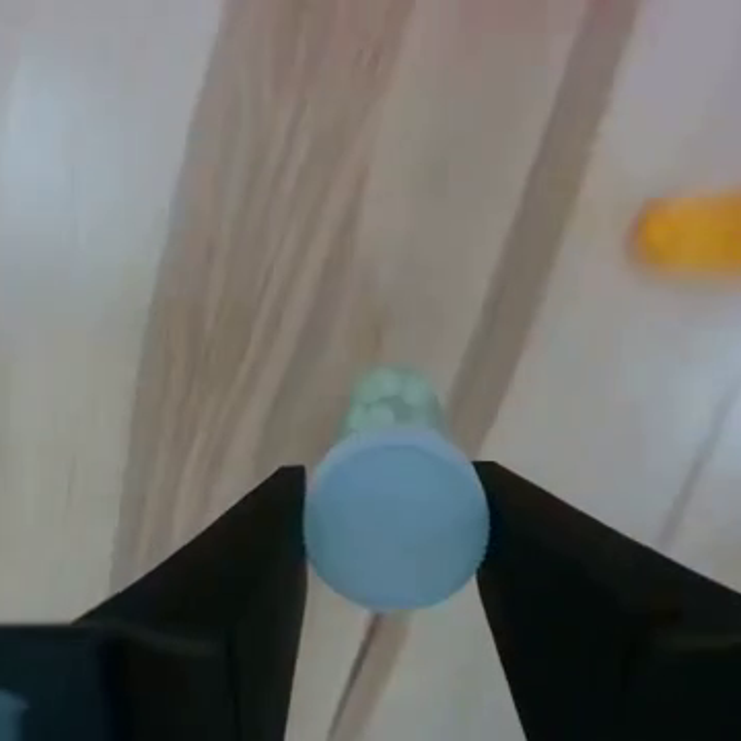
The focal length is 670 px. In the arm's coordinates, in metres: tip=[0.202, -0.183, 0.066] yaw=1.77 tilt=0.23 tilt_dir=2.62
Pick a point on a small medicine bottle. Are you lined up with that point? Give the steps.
Small medicine bottle: at (396, 515)
Spot straight below the gripper: (384, 494)
Offset right in the picture ≈ -0.004 m
Offset up in the picture ≈ 0.005 m (measured in the arm's xy plane; from this camera angle, the point appears below the landing spot)
Picture right, in the arm's axes = (cos(yaw), sin(yaw)) = (cos(1.77), sin(1.77)) = (-0.198, 0.980)
Picture up, in the arm's axes = (-sin(yaw), cos(yaw)) = (-0.980, -0.198)
Move = offset right × picture right + offset up × picture up = -0.004 × (-0.198, 0.980) + 0.005 × (-0.980, -0.198) = (-0.004, -0.005) m
Target = tip + move = (0.202, -0.183) + (-0.004, -0.005) = (0.198, -0.188) m
Length of the move = √((-0.004)² + (-0.005)²) = 0.006 m
Lined up (within 0.02 m)? 0.006 < 0.02, so yes
